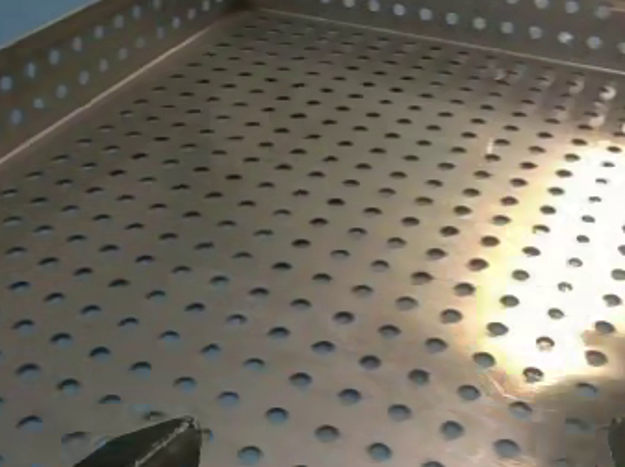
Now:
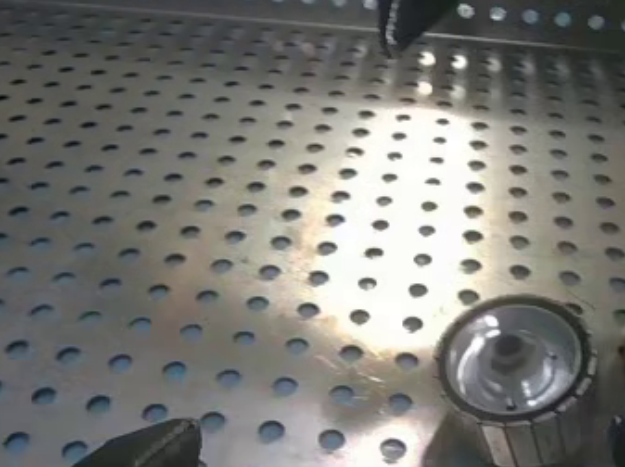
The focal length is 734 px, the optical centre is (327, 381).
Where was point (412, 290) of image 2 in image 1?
out of view
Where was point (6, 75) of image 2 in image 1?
[313, 84]
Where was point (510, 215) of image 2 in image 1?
out of view
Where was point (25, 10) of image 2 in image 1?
[325, 29]
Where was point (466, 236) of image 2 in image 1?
out of view
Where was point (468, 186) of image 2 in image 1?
out of view
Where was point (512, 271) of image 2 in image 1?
out of view
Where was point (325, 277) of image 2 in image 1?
[616, 300]
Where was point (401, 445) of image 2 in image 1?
out of view
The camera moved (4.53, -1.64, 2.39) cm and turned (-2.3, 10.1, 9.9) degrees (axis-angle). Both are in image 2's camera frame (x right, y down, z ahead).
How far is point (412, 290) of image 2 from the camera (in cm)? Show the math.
Match in image 1: out of view, so can't triangulate
Depth by eye ≈ 22.1 cm
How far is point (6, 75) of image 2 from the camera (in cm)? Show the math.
Match in image 1: (313, 84)
Lens distortion: too large to triangulate
Depth by eye ≈ 31.2 cm
